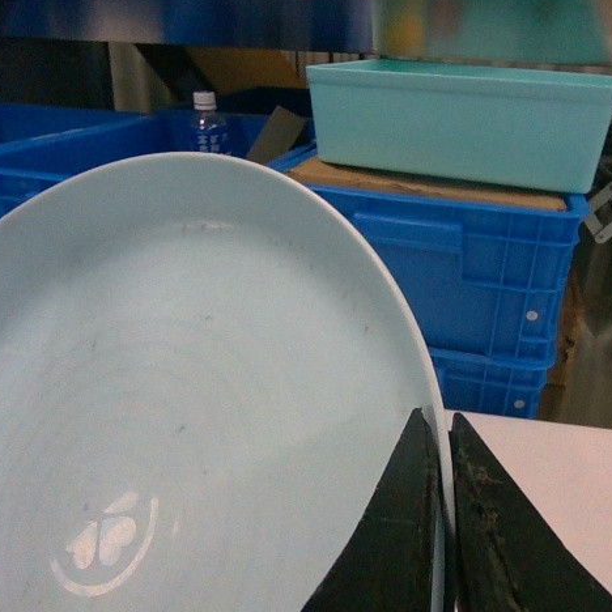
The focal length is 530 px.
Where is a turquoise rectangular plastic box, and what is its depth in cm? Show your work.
Position in the image: (471, 122)
Edges: (314, 112), (604, 135)
Size in the image = √((604 − 314)² + (135 − 112)²) = 291 px
Real size ≈ 29.9 cm
Depth = focal length × real size / size in the image = 530 × 29.9 / 291 = 54.5 cm
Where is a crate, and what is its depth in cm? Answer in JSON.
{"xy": [479, 383], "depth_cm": 55.7}
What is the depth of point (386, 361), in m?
0.11
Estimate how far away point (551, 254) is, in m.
0.48
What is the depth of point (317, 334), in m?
0.12
